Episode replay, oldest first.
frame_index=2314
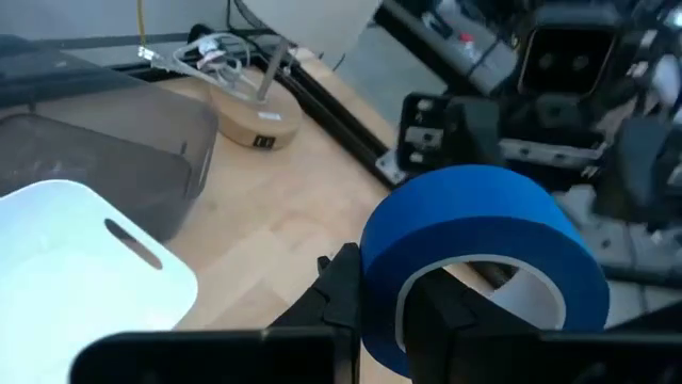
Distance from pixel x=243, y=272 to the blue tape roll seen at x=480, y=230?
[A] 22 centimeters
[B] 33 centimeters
B

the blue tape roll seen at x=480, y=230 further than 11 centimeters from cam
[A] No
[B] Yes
A

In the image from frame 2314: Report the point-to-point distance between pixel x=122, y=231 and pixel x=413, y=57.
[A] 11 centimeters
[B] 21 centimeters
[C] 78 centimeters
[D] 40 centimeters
C

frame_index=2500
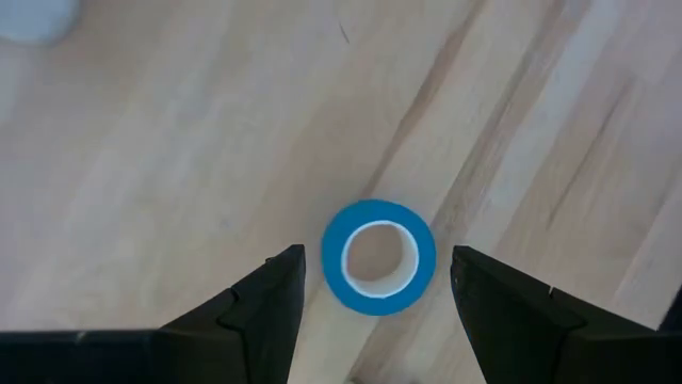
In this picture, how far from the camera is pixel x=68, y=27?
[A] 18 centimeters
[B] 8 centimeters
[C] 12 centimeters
A

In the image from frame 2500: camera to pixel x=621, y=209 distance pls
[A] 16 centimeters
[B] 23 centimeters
B

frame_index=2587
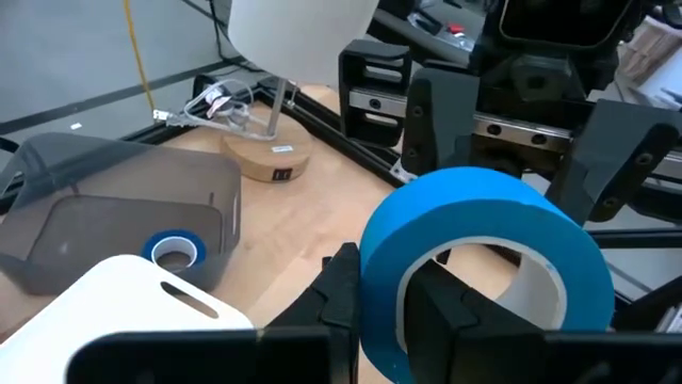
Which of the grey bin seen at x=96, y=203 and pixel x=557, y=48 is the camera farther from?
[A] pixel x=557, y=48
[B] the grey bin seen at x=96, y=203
B

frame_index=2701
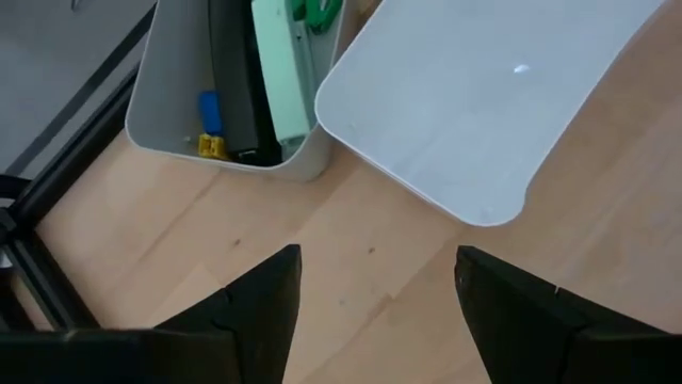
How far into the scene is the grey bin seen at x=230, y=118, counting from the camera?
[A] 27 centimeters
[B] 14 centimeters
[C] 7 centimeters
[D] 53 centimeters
A

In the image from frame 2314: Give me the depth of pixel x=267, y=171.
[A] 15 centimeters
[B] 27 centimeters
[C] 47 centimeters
C

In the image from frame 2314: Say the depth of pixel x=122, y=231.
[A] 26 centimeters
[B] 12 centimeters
A

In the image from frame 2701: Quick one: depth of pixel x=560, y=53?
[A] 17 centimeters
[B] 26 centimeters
B

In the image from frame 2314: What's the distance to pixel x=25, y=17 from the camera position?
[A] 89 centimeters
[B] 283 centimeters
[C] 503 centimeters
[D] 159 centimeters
D

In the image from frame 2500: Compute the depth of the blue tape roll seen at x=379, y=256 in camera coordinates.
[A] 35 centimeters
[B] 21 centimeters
B

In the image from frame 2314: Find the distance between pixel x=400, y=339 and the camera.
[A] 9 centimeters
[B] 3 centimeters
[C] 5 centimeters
A

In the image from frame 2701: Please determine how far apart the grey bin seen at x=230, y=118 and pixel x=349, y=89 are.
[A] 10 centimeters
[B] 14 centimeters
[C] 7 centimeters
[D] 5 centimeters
A

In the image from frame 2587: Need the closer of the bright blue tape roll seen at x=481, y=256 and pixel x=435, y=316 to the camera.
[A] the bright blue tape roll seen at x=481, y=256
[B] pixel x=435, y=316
B

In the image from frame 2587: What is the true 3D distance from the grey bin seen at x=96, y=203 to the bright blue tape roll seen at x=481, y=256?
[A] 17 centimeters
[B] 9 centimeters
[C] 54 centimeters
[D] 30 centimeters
C

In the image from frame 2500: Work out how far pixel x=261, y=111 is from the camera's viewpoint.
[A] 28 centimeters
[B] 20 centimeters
B

